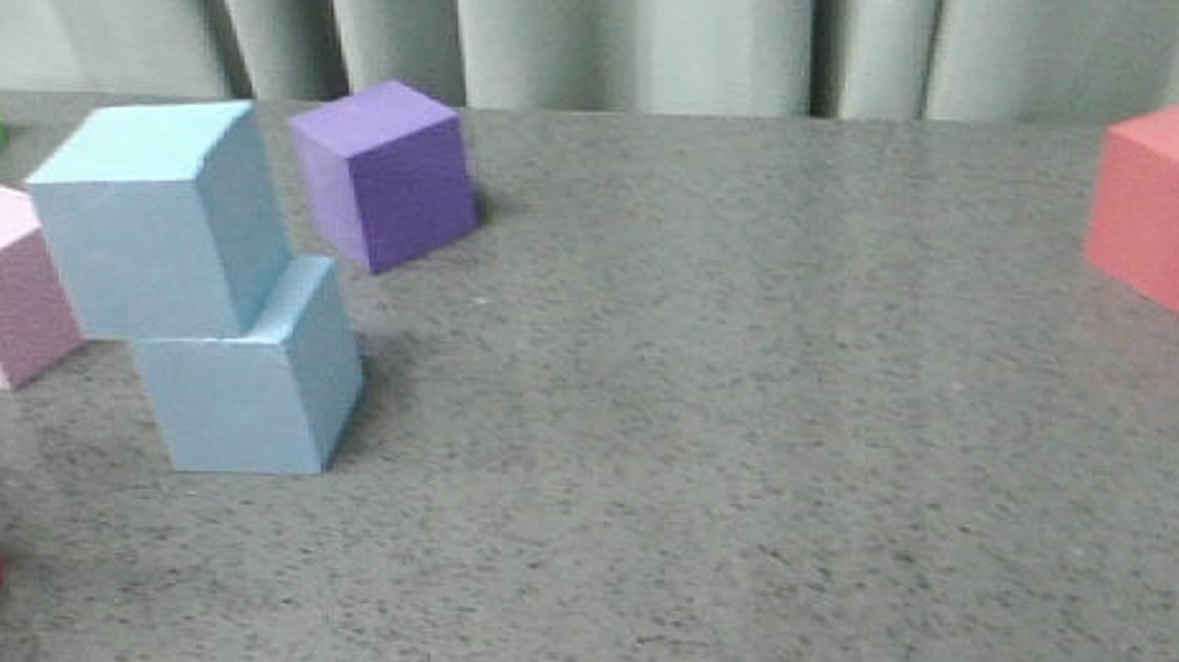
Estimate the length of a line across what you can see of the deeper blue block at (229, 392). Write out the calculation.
Actual span ≈ 8.1 cm
Endpoints: (159, 419), (357, 346)
Span in the image = √((357 - 159)² + (419 - 346)²) = 211 px
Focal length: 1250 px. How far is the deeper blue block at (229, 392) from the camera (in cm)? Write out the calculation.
Distance from the camera = focal length · actual span / span in the image = 1250 · 8.1 / 211 = 48.0 cm
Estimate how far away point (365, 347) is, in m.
0.537
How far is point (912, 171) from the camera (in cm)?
60.3
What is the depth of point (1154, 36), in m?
0.628
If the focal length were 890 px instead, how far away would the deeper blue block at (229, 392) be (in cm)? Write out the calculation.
Distance from the camera = focal length · actual span / span in the image = 890 · 8.1 / 211 = 34.2 cm
